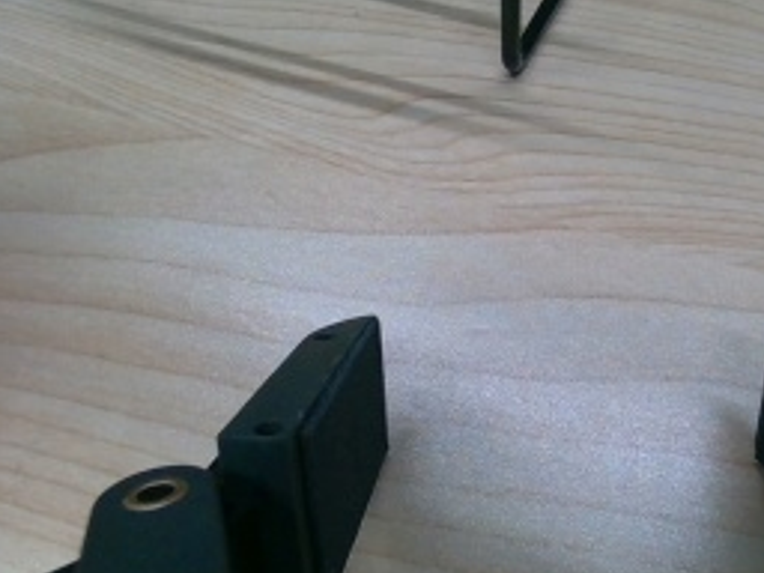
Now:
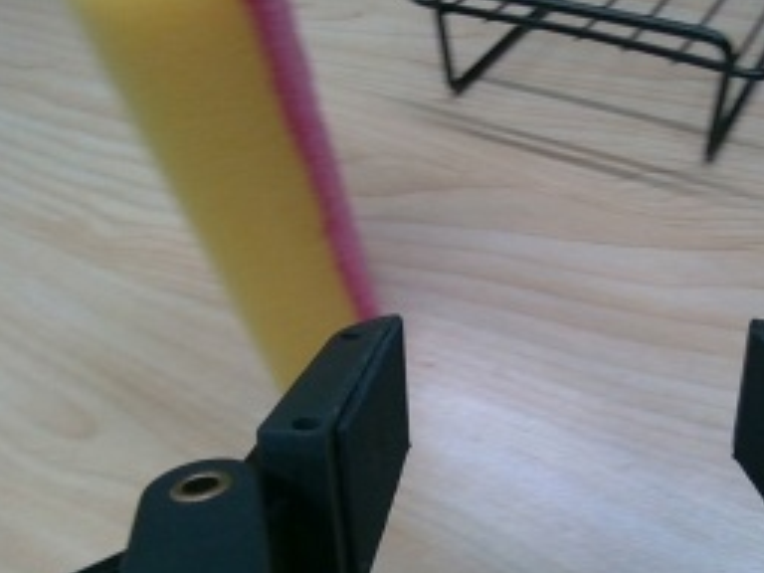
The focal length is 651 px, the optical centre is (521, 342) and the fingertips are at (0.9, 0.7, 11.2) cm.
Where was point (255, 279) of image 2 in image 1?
out of view
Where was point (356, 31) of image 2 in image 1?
out of view
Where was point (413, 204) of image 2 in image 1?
[30, 176]
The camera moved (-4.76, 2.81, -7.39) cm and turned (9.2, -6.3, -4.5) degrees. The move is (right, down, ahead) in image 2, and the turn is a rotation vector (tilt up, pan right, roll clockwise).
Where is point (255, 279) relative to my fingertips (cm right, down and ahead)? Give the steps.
Match in image 1: out of view, so can't triangulate
Estimated depth ≈ 13.8 cm
Right of the camera = (x - centre x) · depth / focal length = (255 - 521) · 13.8 / 651 = -5.6 cm
Down from the camera = (y - centre y) · depth / focal length = (279 - 342) · 13.8 / 651 = -1.3 cm
From the fingertips = (right, down, depth) - fingertips = (-5.6, -1.3, 13.8) - (0.9, 0.7, 11.2) = (-6.5, -2.0, 2.6) cm
Between the fingers? no
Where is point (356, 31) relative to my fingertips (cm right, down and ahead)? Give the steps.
Match in image 1: out of view, so can't triangulate
Estimated depth ≈ 30.3 cm
Right of the camera = (x - centre x) · depth / focal length = (356 - 521) · 30.3 / 651 = -7.7 cm
Down from the camera = (y - centre y) · depth / focal length = (31 - 342) · 30.3 / 651 = -14.5 cm
From the fingertips = (right, down, depth) - fingertips = (-7.7, -14.5, 30.3) - (0.9, 0.7, 11.2) = (-8.6, -15.2, 19.1) cm
Between the fingers? no
